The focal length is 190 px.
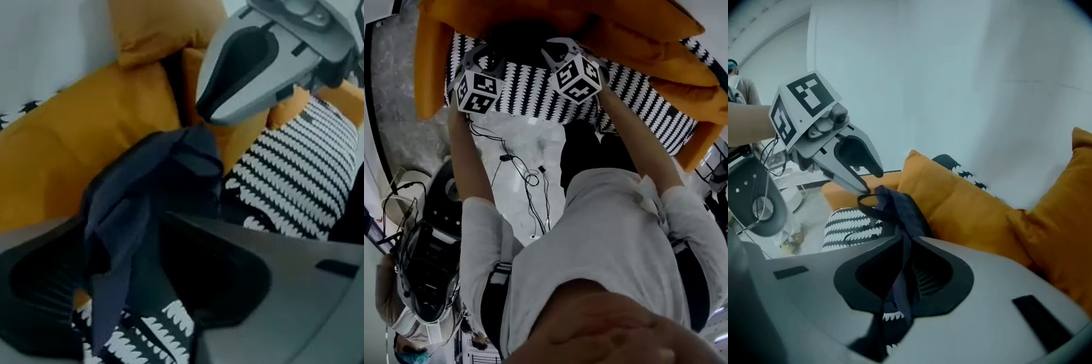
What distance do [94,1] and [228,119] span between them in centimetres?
29.0

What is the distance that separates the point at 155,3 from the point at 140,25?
0.040m

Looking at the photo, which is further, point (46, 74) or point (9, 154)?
point (46, 74)

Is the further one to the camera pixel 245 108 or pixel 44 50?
pixel 44 50

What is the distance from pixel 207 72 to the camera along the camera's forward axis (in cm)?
16.4

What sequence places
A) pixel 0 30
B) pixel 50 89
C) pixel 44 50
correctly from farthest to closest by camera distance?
pixel 50 89 → pixel 44 50 → pixel 0 30

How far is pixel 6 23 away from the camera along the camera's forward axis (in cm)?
11.5

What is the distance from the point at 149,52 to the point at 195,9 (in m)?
0.118

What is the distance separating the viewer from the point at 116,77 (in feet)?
0.735

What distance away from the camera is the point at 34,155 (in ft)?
0.555

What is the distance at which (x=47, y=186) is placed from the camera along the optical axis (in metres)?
0.178

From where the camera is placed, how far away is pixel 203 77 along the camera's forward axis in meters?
0.166

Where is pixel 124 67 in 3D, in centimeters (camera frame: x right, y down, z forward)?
(-7.4, -16.0, 22.0)

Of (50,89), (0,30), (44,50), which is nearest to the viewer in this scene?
(0,30)

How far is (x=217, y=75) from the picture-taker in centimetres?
16.2

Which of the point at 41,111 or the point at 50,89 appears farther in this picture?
the point at 50,89

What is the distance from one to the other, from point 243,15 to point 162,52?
0.133m

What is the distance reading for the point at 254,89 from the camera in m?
0.143

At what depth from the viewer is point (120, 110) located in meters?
0.230

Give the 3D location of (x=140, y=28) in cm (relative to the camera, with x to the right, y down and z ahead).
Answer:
(-4.2, -20.0, 18.7)

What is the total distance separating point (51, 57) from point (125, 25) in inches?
5.53

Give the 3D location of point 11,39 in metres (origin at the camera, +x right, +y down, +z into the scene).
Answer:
(-0.232, -0.195, 0.136)

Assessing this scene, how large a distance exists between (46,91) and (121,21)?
0.583 feet
